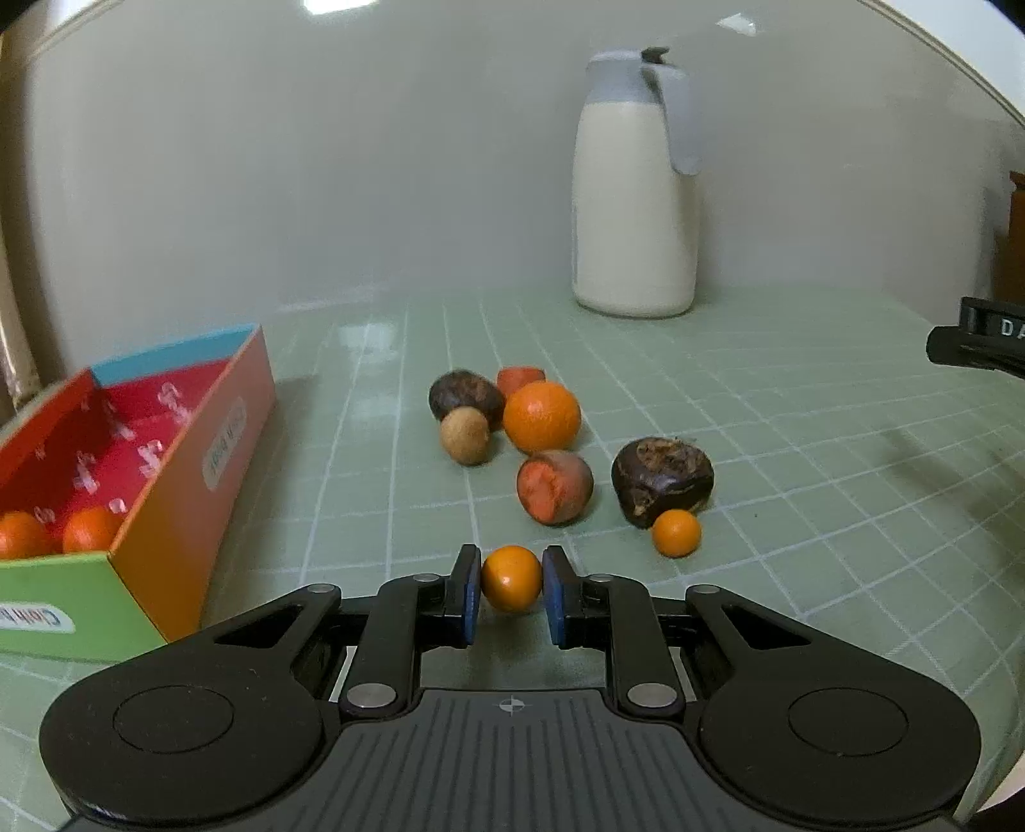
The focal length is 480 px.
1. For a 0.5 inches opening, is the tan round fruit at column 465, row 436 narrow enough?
no
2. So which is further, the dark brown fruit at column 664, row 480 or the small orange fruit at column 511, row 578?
Of the dark brown fruit at column 664, row 480 and the small orange fruit at column 511, row 578, the one with the larger depth is the dark brown fruit.
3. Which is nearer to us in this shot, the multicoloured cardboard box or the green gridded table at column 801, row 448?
Between the green gridded table and the multicoloured cardboard box, the nearer to the camera turns out to be the multicoloured cardboard box.
